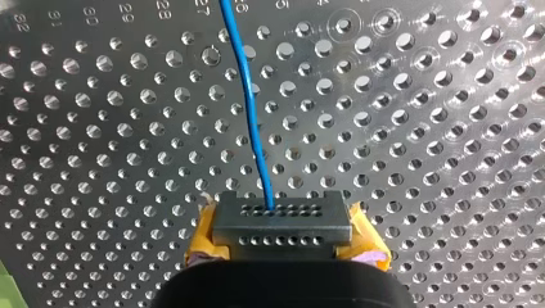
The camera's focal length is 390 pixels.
Distance between the surface at (58, 132) and the surface at (370, 69) please
A rough figure will do. Reply in plain English. Measured in 3D, the distance from the surface at (58, 132) to the surface at (370, 69) is 0.19 m.
Distance between the surface at (125, 95) and the surface at (530, 126) please
A rough figure will do. Reply in plain English. Measured in 3D, the distance from the surface at (125, 95) to the surface at (530, 126) is 0.22 m.
Distance between the surface at (91, 230) and the surface at (40, 39) please
A rough figure will do. Reply in plain English. Measured in 3D, the distance from the surface at (91, 230) to the surface at (40, 39) is 0.13 m.
